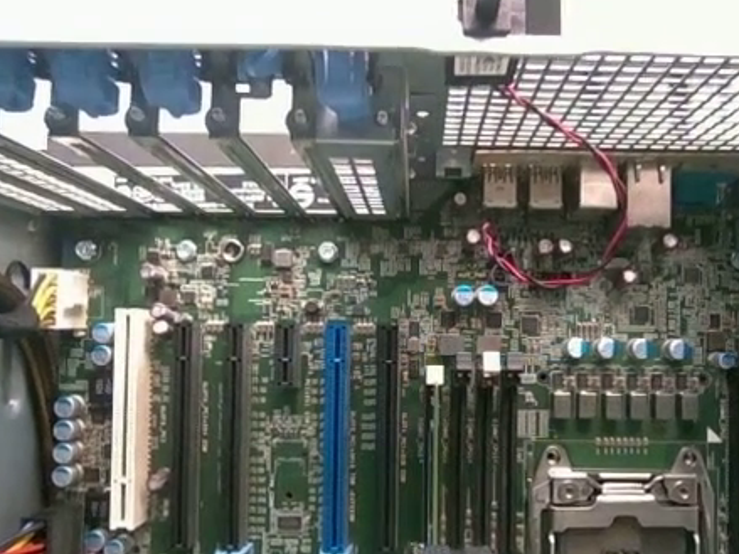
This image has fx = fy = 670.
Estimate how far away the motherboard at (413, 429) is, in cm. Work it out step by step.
Real span ≈ 27.1 cm
Endpoints: (69, 455), (732, 406)
Apparent span = √((732 - 69)² + (455 - 406)²) = 665 px
Depth = focal length · real span / apparent span = 670 · 27.1 / 665 = 27.3 cm
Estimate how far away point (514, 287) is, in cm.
27.4
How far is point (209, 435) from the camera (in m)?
0.270
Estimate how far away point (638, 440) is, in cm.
27.1
